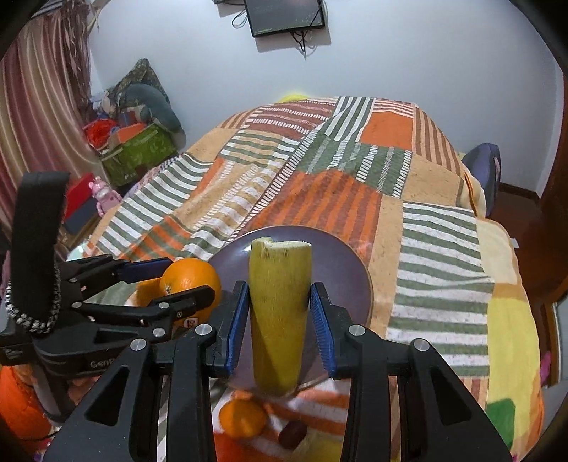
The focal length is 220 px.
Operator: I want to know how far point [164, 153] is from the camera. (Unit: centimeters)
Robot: Somewhere near 141.8 centimeters.
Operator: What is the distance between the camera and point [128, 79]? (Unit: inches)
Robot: The camera is 39.4 inches from point [128, 79].
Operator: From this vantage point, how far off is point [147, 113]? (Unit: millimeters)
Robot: Estimated at 1182 millimeters.
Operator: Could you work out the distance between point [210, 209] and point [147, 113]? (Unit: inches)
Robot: Best guess: 55.4 inches.
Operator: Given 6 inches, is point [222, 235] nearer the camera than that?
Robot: No
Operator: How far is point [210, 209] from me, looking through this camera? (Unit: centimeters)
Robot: Point [210, 209] sits about 36.9 centimeters away.
